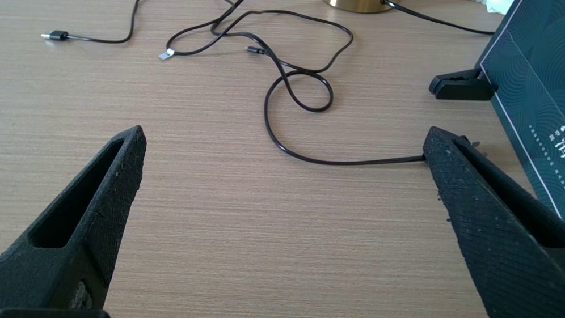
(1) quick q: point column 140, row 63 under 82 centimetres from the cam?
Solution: Yep
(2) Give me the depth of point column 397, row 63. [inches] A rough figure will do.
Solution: 17 inches
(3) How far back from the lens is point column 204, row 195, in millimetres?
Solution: 316 millimetres
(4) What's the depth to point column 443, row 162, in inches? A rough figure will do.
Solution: 4 inches
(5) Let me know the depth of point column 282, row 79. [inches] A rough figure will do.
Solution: 16 inches
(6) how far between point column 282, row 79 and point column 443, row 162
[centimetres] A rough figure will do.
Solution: 31 centimetres
